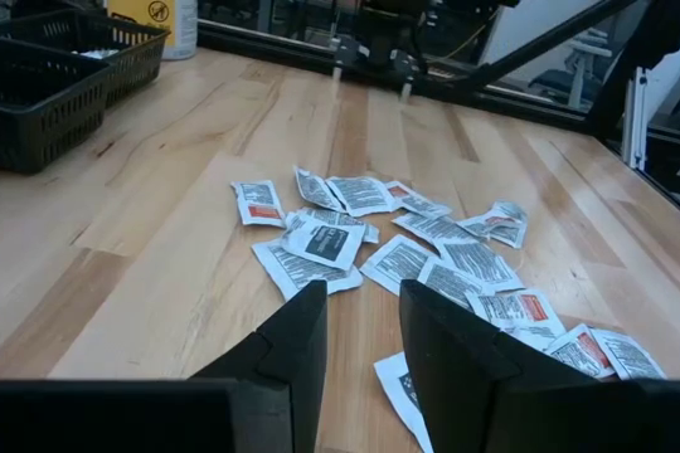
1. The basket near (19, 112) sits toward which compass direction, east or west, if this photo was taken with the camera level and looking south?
east
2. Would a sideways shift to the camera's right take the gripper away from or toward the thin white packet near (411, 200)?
toward
